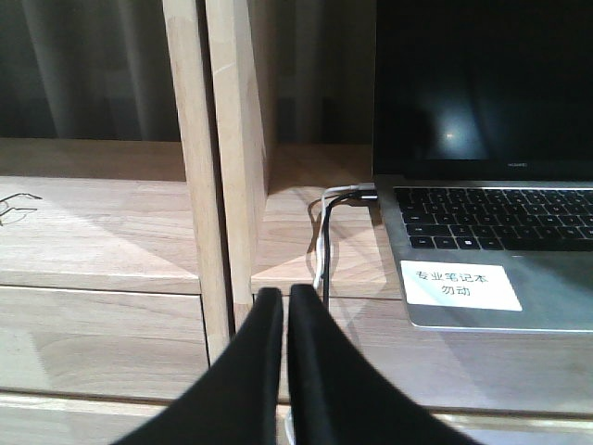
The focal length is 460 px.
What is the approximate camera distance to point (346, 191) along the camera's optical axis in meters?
0.49

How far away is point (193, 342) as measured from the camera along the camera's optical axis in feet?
1.36

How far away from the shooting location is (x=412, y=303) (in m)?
0.33

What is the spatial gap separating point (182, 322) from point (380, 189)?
23.5 cm

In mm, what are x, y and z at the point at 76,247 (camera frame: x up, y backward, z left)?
(-39, -417, 190)

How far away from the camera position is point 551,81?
48.8cm

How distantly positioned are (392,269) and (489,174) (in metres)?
0.20

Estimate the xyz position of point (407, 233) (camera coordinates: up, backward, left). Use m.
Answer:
(-0.026, -0.409, -0.108)

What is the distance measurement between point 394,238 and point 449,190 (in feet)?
0.37

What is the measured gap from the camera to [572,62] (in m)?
0.48

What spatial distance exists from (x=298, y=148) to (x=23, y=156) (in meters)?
0.36

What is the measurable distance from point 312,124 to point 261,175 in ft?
0.92

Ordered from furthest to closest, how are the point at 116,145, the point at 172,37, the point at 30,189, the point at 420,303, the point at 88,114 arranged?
the point at 88,114 > the point at 116,145 > the point at 30,189 > the point at 420,303 > the point at 172,37

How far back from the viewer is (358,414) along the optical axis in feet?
0.21

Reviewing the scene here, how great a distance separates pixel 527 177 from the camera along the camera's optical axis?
0.50 metres

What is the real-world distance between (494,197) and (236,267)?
27.2 centimetres

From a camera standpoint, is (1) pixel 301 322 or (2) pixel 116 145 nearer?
(1) pixel 301 322

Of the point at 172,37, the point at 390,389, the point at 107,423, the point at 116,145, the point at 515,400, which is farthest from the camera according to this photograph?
the point at 116,145

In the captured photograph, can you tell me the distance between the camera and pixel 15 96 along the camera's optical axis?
0.73 meters

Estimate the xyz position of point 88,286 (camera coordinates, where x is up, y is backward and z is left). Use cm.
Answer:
(-7.1, -39.0, 16.7)

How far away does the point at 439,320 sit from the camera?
0.32 metres

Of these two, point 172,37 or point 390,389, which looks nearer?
point 390,389
